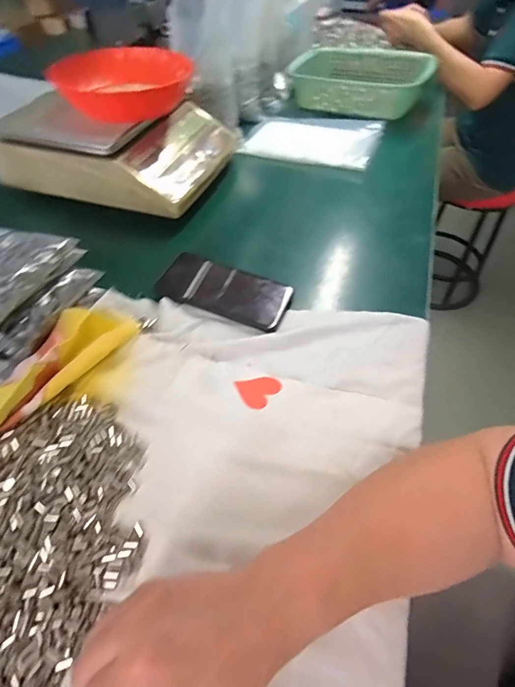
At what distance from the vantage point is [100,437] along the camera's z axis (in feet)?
1.200

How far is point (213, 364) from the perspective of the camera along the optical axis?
0.416m

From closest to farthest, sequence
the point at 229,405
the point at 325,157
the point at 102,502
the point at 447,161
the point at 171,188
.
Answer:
the point at 102,502
the point at 229,405
the point at 171,188
the point at 325,157
the point at 447,161

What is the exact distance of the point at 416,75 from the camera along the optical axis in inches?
34.40

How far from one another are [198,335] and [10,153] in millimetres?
427

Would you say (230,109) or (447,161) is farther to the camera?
(447,161)

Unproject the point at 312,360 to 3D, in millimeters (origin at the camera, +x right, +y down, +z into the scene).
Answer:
(59, 18, 422)

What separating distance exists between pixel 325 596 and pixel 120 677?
11.1 centimetres

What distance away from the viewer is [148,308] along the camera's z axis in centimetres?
47.1

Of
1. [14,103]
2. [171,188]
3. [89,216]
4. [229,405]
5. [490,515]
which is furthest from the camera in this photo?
[14,103]

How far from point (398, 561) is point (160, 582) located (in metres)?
0.146

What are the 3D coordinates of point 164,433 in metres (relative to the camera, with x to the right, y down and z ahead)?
(-0.087, 0.084, 0.366)

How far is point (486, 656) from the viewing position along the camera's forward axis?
37.7cm

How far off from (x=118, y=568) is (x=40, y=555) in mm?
59

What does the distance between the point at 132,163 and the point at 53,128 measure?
0.448 ft

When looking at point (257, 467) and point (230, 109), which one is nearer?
point (257, 467)

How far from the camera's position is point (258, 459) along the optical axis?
35.2cm

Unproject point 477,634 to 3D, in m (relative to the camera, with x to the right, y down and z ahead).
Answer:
(0.216, 0.285, 0.383)

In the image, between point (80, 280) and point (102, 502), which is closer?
point (102, 502)

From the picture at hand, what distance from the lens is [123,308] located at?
1.545 feet

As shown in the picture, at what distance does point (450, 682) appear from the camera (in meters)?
0.388

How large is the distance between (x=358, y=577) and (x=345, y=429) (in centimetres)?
15.0

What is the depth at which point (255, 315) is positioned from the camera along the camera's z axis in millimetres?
462
